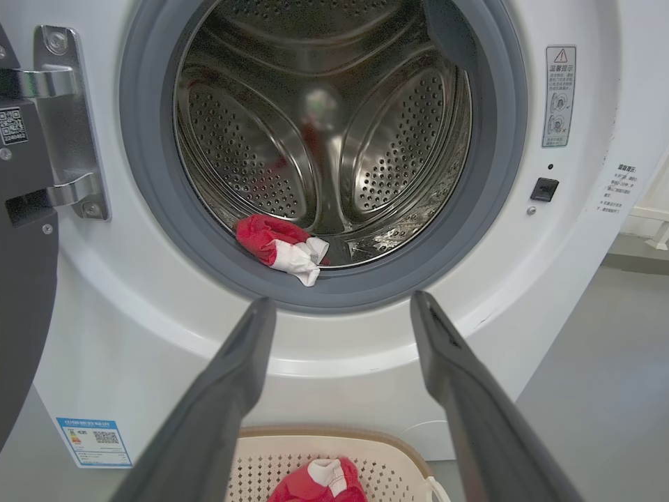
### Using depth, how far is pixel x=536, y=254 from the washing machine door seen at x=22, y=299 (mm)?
Roughly 409 mm.

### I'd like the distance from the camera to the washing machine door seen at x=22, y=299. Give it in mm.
That's 217 mm.

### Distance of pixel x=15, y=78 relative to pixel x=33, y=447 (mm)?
Estimated: 519 mm.

